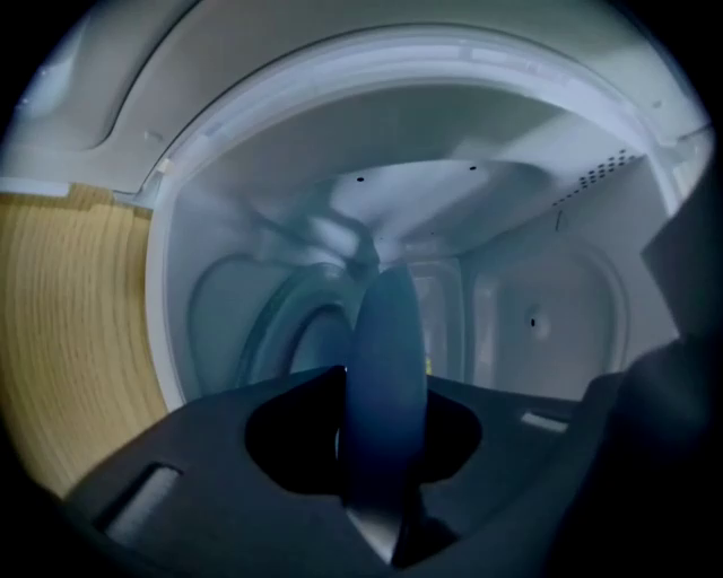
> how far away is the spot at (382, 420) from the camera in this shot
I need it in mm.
61 mm.
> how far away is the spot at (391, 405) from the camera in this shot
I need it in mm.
63 mm.
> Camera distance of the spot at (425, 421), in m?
0.06 m.
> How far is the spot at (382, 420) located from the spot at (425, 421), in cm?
2 cm.
